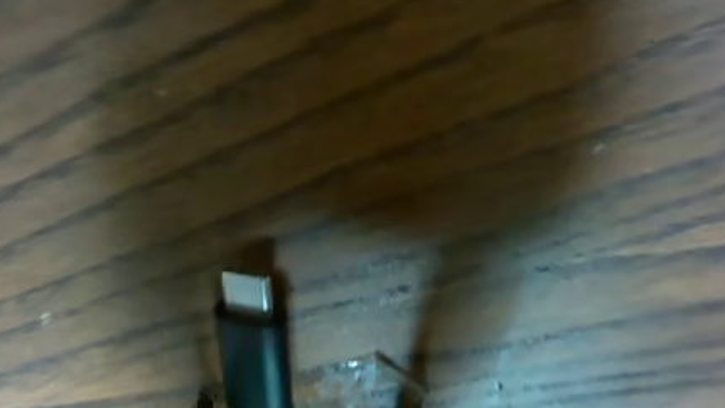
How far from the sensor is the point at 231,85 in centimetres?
7.3

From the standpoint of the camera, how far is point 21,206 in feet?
0.272

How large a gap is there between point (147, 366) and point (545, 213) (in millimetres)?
73

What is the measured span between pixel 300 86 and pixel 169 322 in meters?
0.048

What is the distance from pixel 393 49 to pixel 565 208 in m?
0.032

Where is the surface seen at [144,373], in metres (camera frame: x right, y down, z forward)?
(-0.041, 0.031, 0.097)

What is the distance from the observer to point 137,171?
0.079 meters

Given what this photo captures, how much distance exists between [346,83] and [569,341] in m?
0.054

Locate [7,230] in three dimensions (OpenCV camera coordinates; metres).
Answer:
(-0.058, 0.004, 0.085)

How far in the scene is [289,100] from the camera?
7.3 centimetres

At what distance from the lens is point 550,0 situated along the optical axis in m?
0.066

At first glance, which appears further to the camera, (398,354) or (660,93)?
(398,354)

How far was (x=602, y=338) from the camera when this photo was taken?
0.286ft

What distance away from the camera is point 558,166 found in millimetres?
75

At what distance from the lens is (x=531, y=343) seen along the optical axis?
8.8 centimetres

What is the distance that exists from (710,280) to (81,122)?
0.306 ft

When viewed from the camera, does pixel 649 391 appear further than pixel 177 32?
Yes

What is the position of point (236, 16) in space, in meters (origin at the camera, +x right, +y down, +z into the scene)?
(-0.016, -0.023, 0.069)

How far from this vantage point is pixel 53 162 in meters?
0.079

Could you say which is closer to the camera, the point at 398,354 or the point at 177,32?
the point at 177,32

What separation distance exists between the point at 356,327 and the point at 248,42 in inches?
1.86
